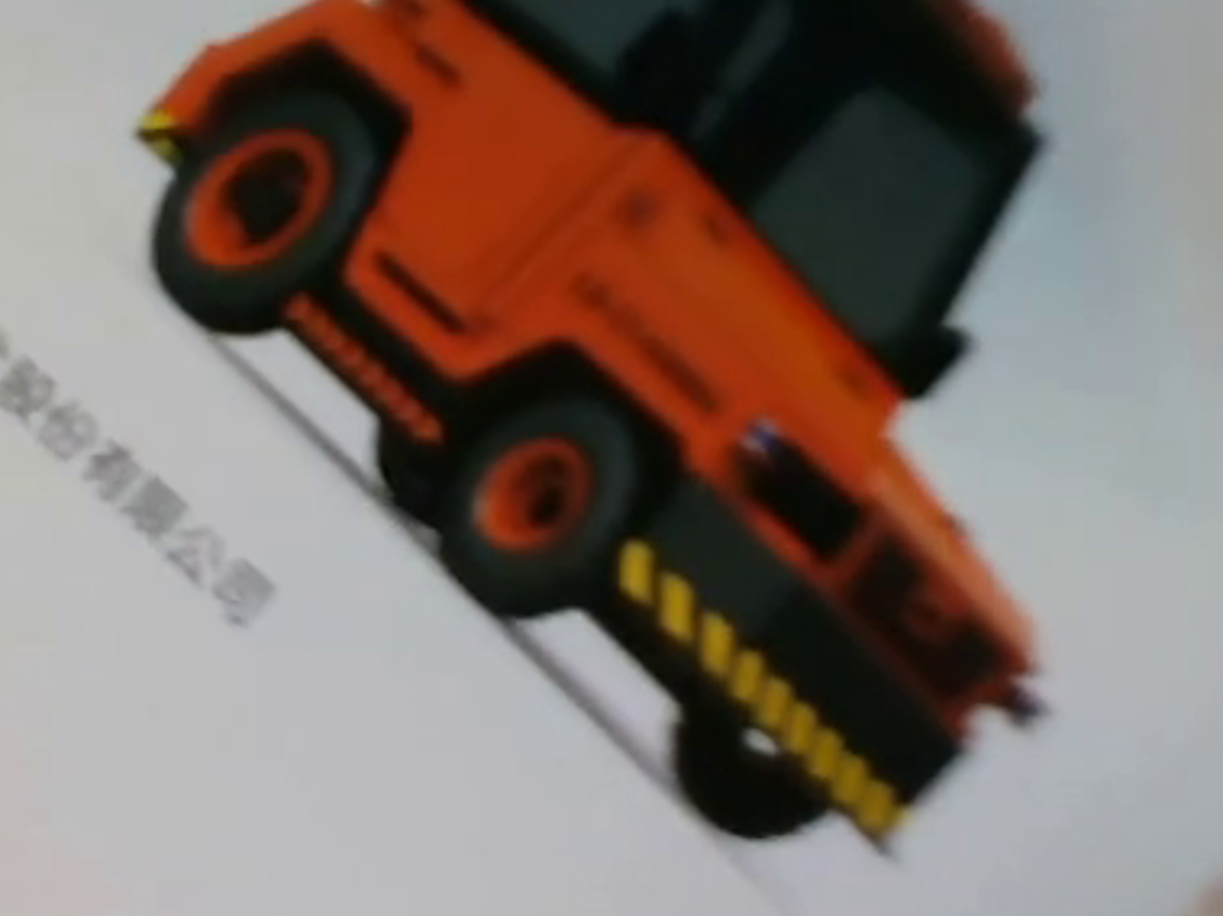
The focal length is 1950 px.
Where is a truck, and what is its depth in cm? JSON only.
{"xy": [630, 191], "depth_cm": 17.0}
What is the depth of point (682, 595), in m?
0.17
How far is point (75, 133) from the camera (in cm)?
17.3
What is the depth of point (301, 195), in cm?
17.1
